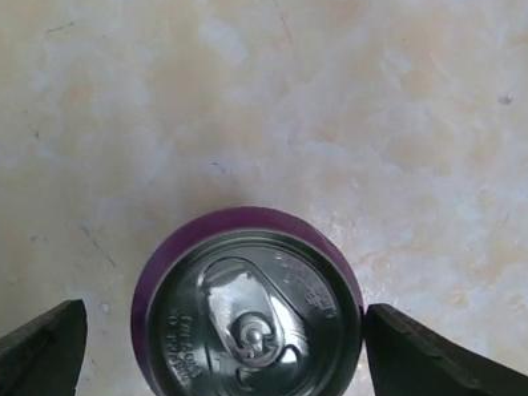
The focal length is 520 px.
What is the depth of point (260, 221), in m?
0.130
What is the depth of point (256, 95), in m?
0.239
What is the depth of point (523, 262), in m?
0.250
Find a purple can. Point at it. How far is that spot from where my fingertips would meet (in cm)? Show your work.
Where the fingertips would meet: pixel (227, 315), depth ≈ 14.9 cm
Purple can: pixel (248, 300), depth ≈ 12.8 cm
Forward = object depth − fingertip depth = 12.8 − 14.9 = -2.1 cm
Right of the fingertips ≈ 0.6 cm
Down from the fingertips ≈ -0.6 cm
Distance = √(forward² + right² + down²) = √((-2.1)² + 0.6² + (-0.6)²) = 2.3 cm
